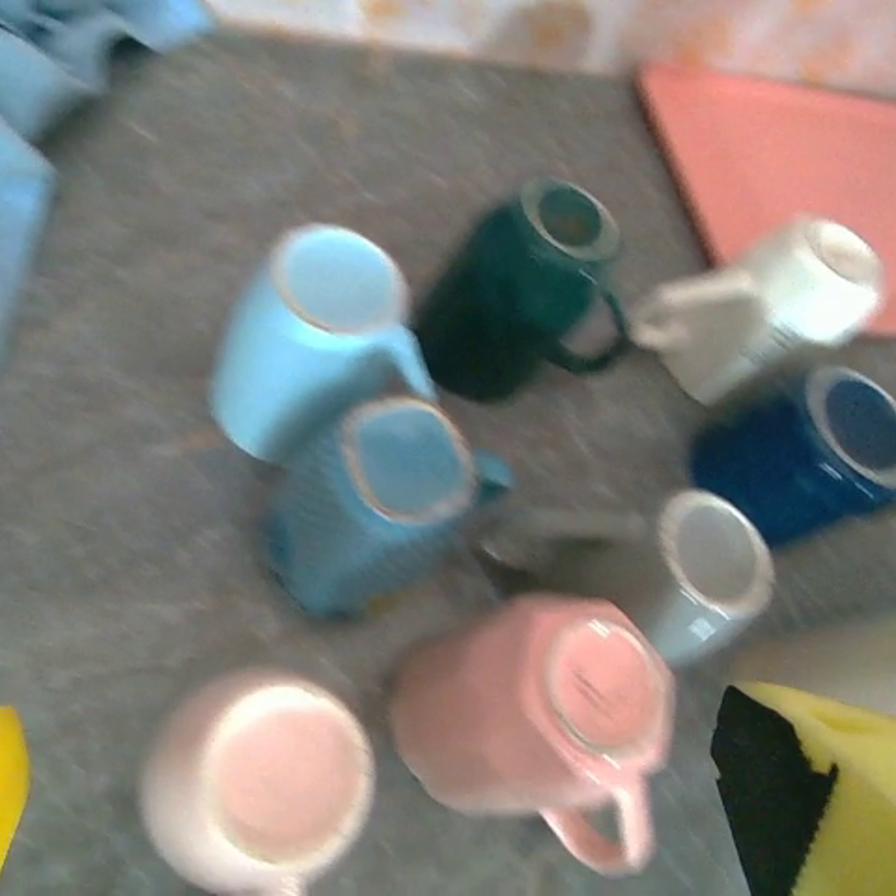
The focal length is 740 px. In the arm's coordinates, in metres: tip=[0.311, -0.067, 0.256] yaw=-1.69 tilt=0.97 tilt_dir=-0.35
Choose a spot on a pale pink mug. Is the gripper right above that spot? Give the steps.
Pale pink mug: pixel (256, 781)
Where the gripper would land: (215, 782)
Error right in the picture ≈ 0.012 m
Error up in the picture ≈ 0.000 m
Picture right, in the arm's axes = (cos(yaw), sin(yaw)) = (cos(-1.69), sin(-1.69)) = (-0.119, -0.993)
Picture up, in the arm's axes = (-sin(yaw), cos(yaw)) = (0.993, -0.119)
Move = error right * picture right + error up * picture up = 0.012 * (-0.119, -0.993) + 0.000 * (0.993, -0.119) = (-0.001, -0.012) m
New position = tip + move = (0.311, -0.067) + (-0.001, -0.012) = (0.310, -0.079) m
Length of the move = sqrt((-0.001)^2 + (-0.012)^2) = 0.012 m
Lined up (within 0.02 m)? 0.012 < 0.02, so yes
